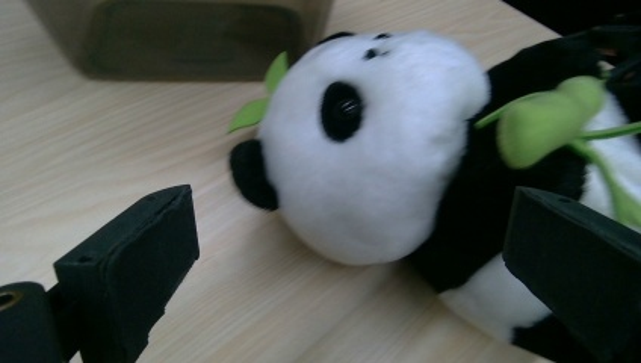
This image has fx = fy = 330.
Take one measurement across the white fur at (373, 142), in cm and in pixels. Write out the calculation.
True size ≈ 9.0 cm
Opposite edges: (273, 99), (449, 175)
Size in pixels = √((449 − 273)² + (175 − 99)²) = 192 px
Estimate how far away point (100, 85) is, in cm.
25.3
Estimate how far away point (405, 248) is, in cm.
15.0
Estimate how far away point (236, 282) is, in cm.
18.6
